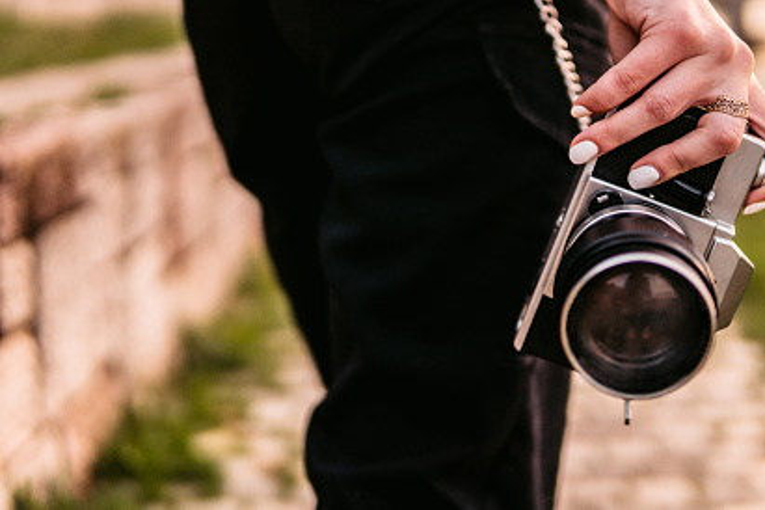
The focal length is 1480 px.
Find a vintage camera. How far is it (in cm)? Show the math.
Position in the image: (644, 268)
Opposite edges: (581, 373), (745, 134)
Span in the image = √((745 - 581)² + (373 - 134)²) = 290 px
Physical span ≈ 12.2 cm
Depth = focal length × physical span / span in the image = 1480 × 12.2 / 290 = 62.3 cm
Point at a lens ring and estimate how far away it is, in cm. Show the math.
Position in the image: (674, 272)
Opposite edges: (574, 367), (702, 278)
Span in the image = √((702 - 574)² + (367 - 278)²) = 156 px
Physical span ≈ 6.4 cm
Depth = focal length × physical span / span in the image = 1480 × 6.4 / 156 = 60.7 cm
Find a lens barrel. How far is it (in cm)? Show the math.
Position in the image: (635, 302)
Opposite edges: (618, 207), (650, 397)
Span in the image = √((650 - 618)² + (397 - 207)²) = 193 px
Physical span ≈ 8.1 cm
Depth = focal length × physical span / span in the image = 1480 × 8.1 / 193 = 62.1 cm
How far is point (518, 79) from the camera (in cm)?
69.8
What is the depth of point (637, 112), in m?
0.64
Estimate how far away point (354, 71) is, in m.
0.71
